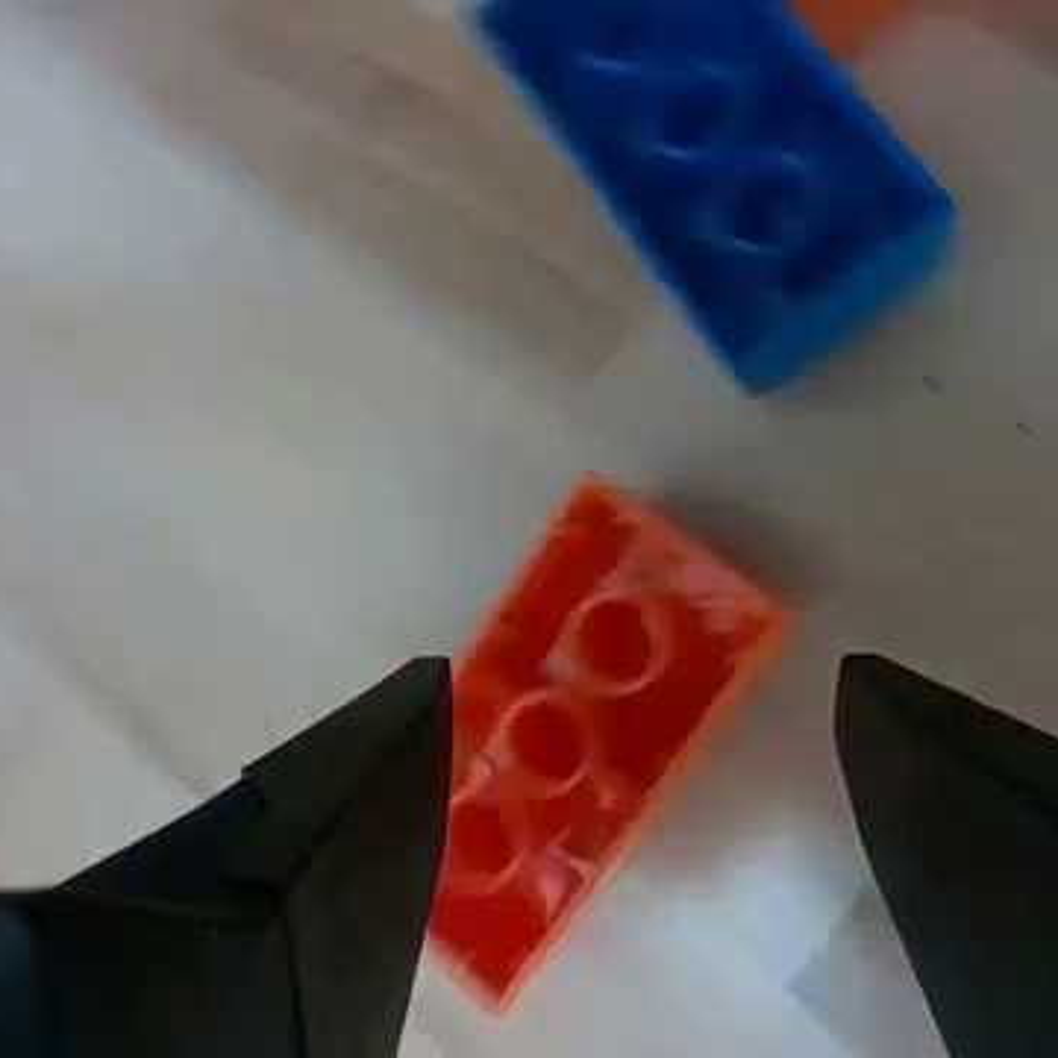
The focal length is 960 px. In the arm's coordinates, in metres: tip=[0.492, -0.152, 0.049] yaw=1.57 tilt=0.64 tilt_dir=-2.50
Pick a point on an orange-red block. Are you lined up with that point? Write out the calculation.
Orange-red block: pixel (577, 721)
Where the gripper would land if lowered vertically: (655, 705)
Error right in the image ≈ -0.009 m
Error up in the image ≈ -0.002 m
Image right, in the arm's axes = (cos(yaw), sin(yaw)) = (cos(1.57), sin(1.57)) = (0.001, 1.000)
Image up, in the arm's axes = (-sin(yaw), cos(yaw)) = (-1.000, 0.001)
Move = error right × image right + error up × image up = -0.009 × (0.001, 1.000) + (-0.002) × (-1.000, 0.001) = (0.002, -0.009) m
Target = tip + move = (0.492, -0.152) + (0.002, -0.009) = (0.494, -0.161) m
Length of the move = √(0.002² + (-0.009)²) = 0.009 m
Lined up (within 0.02 m)? 0.009 < 0.02, so yes
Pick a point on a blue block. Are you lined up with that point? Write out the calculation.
Blue block: pixel (739, 148)
Where the gripper would land if lowered vertically: (655, 705)
Error right in the image ≈ 0.014 m
Error up in the image ≈ 0.066 m
Image right, in the arm's axes = (cos(yaw), sin(yaw)) = (cos(1.57), sin(1.57)) = (0.001, 1.000)
Image up, in the arm's axes = (-sin(yaw), cos(yaw)) = (-1.000, 0.001)
Move = error right × image right + error up × image up = 0.014 × (0.001, 1.000) + 0.066 × (-1.000, 0.001) = (-0.066, 0.014) m
Target = tip + move = (0.492, -0.152) + (-0.066, 0.014) = (0.426, -0.138) m
Length of the move = √((-0.066)² + 0.014²) = 0.067 m
Lined up (within 0.02 m)? 0.067 ≥ 0.02, so no
